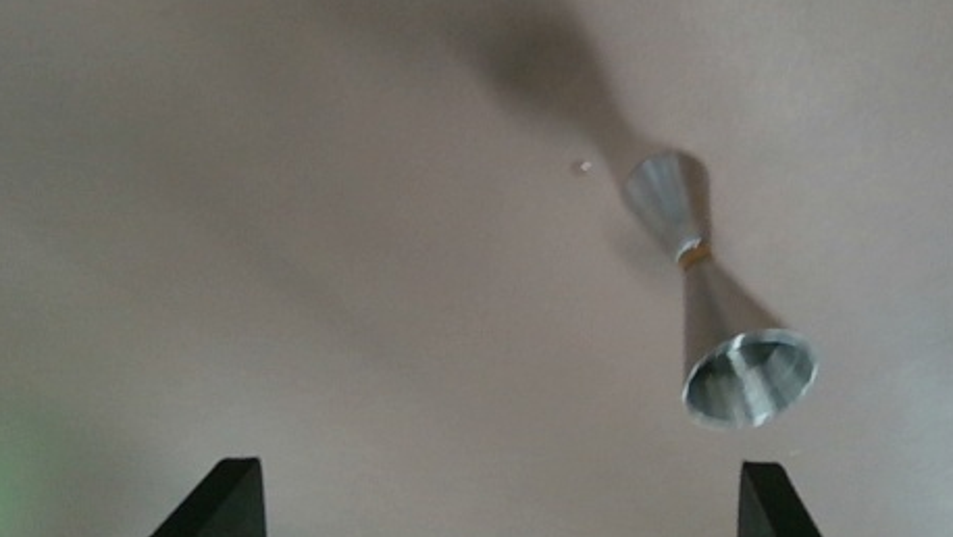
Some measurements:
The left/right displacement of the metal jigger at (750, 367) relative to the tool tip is 8.1 cm to the right.
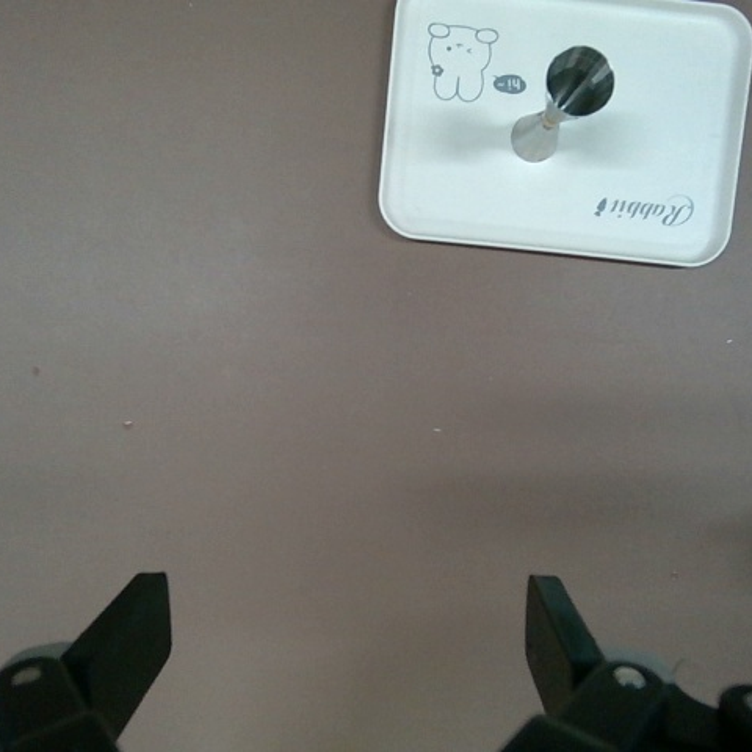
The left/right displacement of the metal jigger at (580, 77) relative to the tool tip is 14.1 cm to the right.
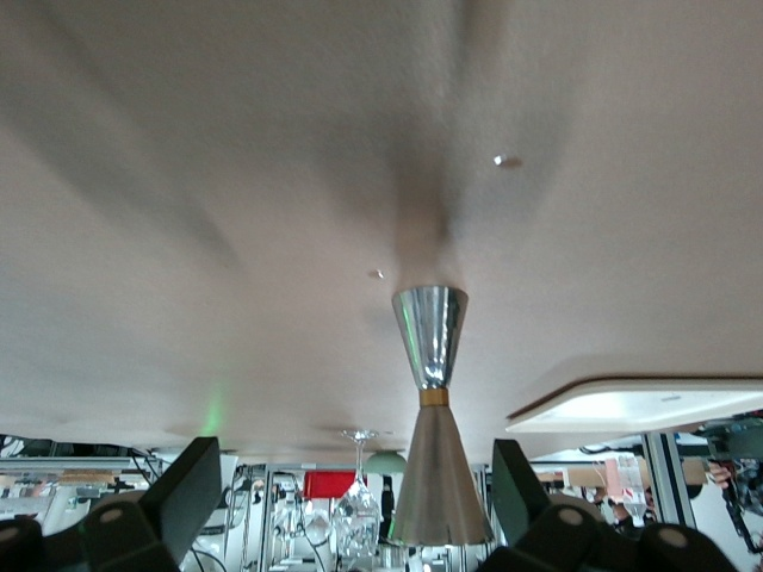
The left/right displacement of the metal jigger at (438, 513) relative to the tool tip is 3.2 cm to the right.
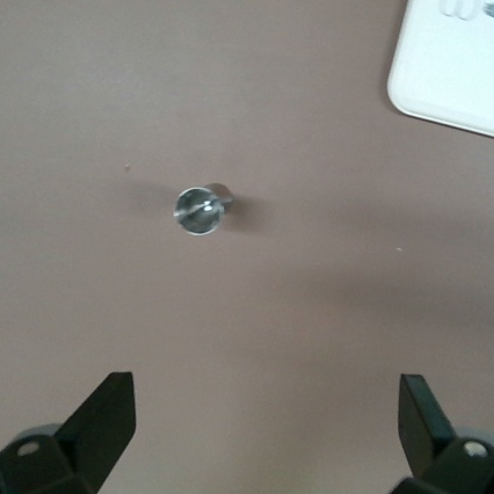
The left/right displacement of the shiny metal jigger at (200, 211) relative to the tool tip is 8.7 cm to the left.
